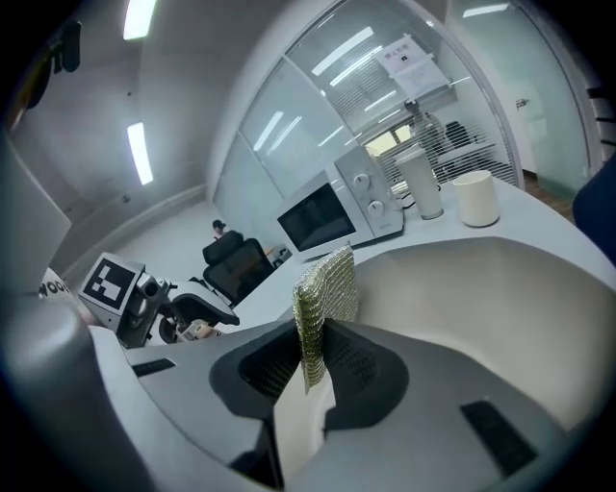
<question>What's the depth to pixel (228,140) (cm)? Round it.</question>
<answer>178 cm</answer>
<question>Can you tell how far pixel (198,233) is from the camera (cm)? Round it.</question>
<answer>279 cm</answer>
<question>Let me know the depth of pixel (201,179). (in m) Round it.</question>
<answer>2.60 m</answer>
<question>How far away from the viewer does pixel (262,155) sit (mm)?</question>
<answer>1604 mm</answer>
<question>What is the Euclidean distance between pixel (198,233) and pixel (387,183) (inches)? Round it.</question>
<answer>144 in</answer>
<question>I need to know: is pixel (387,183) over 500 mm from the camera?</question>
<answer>Nope</answer>
